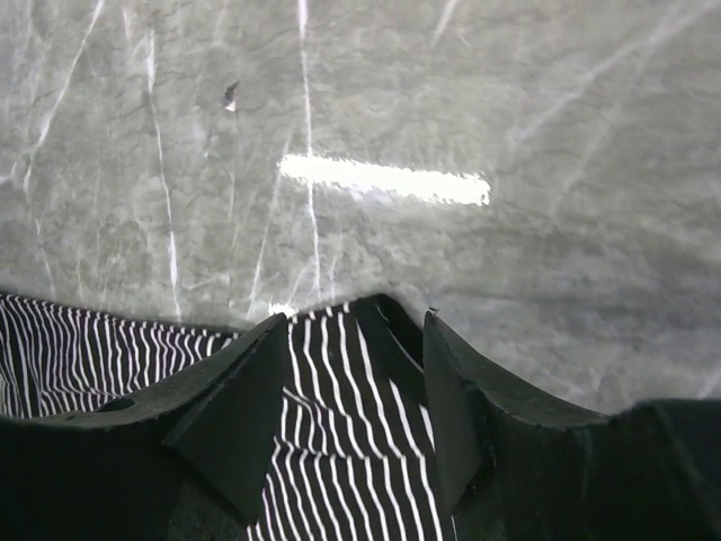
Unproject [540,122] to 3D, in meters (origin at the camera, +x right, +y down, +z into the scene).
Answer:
(0.065, -0.056, 0.168)

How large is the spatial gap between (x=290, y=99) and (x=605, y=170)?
0.463ft

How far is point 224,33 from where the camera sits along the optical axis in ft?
0.720

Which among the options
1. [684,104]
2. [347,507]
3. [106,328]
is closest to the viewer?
[684,104]

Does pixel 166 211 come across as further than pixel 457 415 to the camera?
Yes

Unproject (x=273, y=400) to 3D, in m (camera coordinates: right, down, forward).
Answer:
(-0.027, 0.037, 0.125)

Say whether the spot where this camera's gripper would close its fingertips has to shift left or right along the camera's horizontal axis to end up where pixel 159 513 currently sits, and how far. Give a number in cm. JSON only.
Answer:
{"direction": "left", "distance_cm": 2.6}

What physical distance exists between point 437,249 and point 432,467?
0.104 metres

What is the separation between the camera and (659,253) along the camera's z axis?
160mm

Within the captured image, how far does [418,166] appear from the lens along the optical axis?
7.52 inches

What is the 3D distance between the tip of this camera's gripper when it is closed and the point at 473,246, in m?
0.068

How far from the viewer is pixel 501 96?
17.2cm

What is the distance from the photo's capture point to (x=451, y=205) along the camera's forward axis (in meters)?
0.188

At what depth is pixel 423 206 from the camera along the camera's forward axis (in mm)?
193

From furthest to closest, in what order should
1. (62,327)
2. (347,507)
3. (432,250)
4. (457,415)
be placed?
(62,327) → (347,507) → (432,250) → (457,415)

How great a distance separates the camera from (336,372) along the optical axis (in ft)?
0.718

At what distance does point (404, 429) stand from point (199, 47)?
21.8 centimetres

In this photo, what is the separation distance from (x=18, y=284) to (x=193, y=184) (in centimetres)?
20.0

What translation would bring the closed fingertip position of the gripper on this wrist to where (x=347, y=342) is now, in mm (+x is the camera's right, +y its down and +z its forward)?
(-5, 17, 62)

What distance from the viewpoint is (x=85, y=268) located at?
0.297m

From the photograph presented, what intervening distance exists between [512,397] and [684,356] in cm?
12.5

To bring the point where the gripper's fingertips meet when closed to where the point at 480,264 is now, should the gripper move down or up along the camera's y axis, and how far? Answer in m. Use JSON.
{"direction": "up", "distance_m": 0.020}

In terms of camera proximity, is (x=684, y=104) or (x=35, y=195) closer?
(x=684, y=104)

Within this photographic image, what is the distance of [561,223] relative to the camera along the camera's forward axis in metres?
0.171

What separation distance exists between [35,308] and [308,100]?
0.901ft

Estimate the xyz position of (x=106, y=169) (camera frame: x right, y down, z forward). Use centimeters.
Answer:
(-16.2, -6.1, 27.1)

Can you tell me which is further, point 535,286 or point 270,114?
point 270,114
